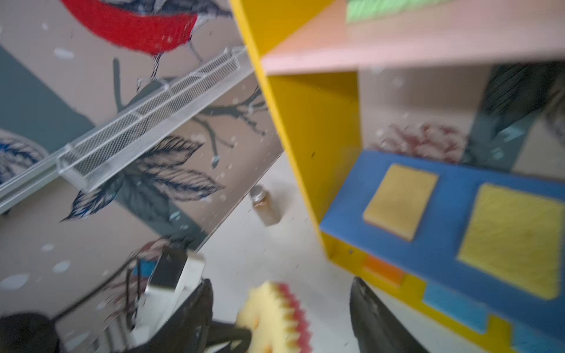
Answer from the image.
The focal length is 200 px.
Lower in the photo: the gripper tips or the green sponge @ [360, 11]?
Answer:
The gripper tips are lower in the photo.
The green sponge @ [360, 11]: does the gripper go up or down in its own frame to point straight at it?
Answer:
It's up in the gripper's frame.
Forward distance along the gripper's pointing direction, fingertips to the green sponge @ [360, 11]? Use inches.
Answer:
4.9 inches along the approach axis.
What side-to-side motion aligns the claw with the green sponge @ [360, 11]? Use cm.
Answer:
6.2 centimeters to the right or so.
